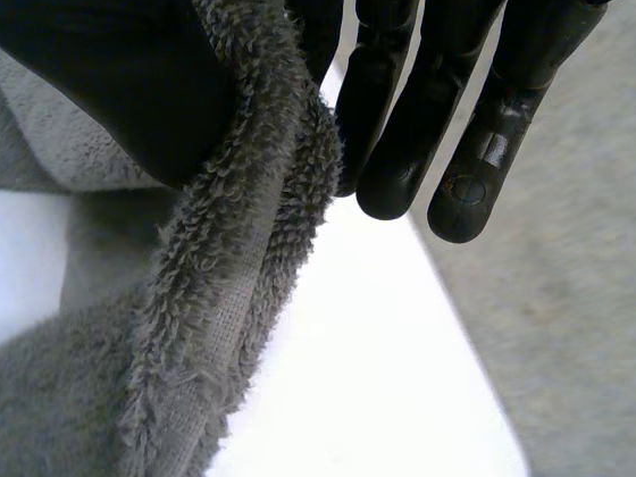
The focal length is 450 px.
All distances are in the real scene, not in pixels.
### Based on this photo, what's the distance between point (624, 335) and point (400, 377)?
32.2 cm

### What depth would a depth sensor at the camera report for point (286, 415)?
40.1 cm

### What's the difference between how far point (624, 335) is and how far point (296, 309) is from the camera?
13.7 cm

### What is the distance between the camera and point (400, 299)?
62.6 cm

